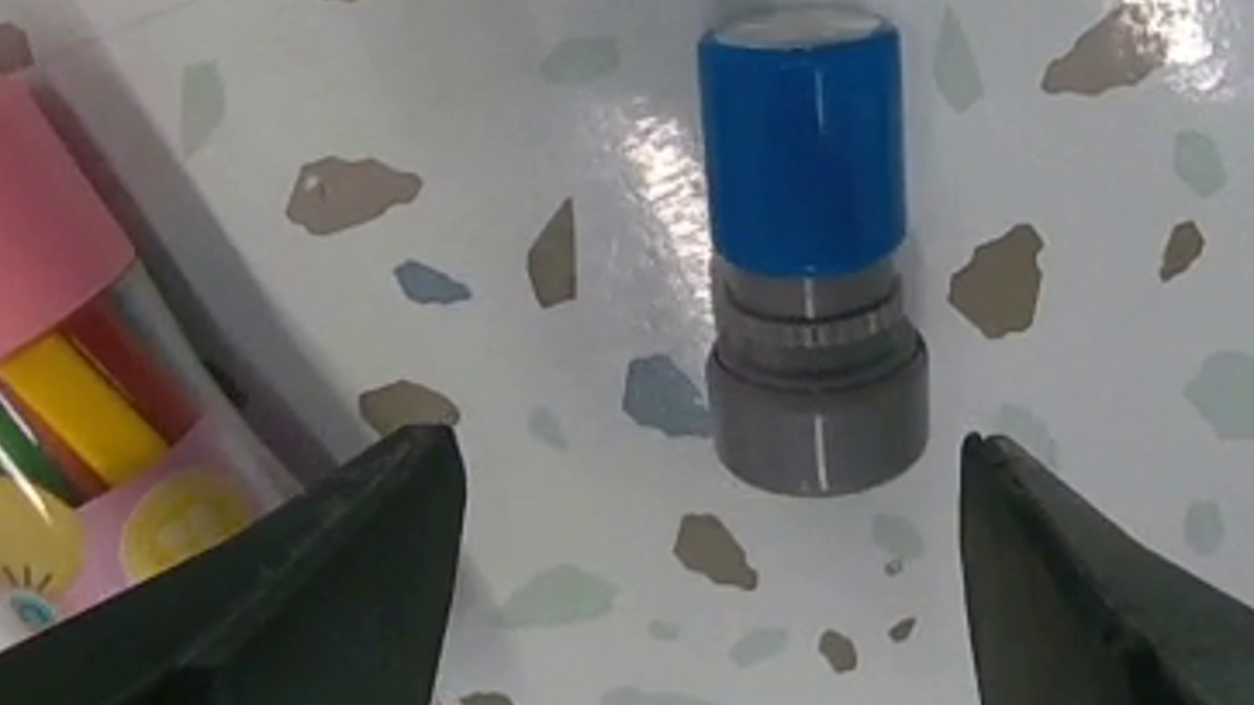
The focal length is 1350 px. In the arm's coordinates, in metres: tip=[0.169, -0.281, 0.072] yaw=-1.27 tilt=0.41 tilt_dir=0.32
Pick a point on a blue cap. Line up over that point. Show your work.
Blue cap: at (803, 98)
Where the gripper would land: (722, 262)
Gap right in the picture ≈ 0.011 m
Gap up in the picture ≈ 0.026 m
Picture right, in the arm's axes = (cos(yaw), sin(yaw)) = (cos(-1.27), sin(-1.27)) = (0.296, -0.955)
Picture up, in the arm's axes = (-sin(yaw), cos(yaw)) = (0.955, 0.296)
Move = gap right · picture right + gap up · picture up = 0.011 · (0.296, -0.955) + 0.026 · (0.955, 0.296) = (0.028, -0.003) m
New position = tip + move = (0.169, -0.281) + (0.028, -0.003) = (0.197, -0.284) m
Distance to move = √(0.028² + (-0.003)²) = 0.028 m
Lined up already (within 0.02 m)? 0.028 ≥ 0.02, so no
